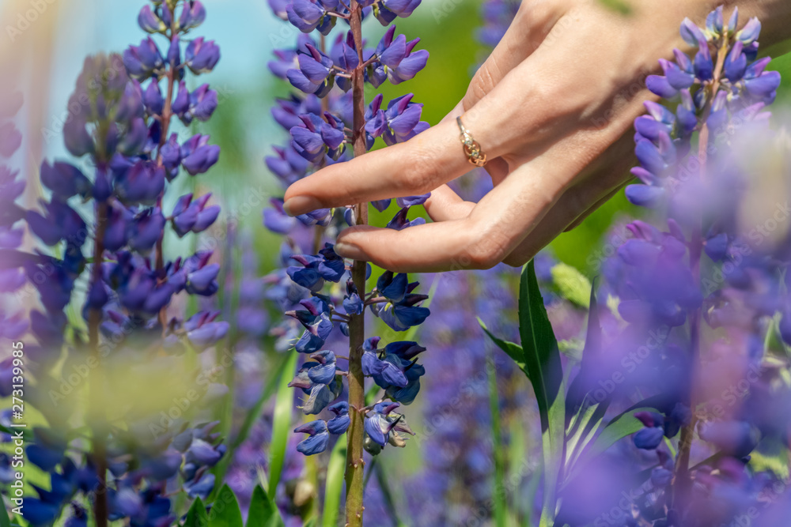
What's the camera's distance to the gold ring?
Depth: 12 inches.

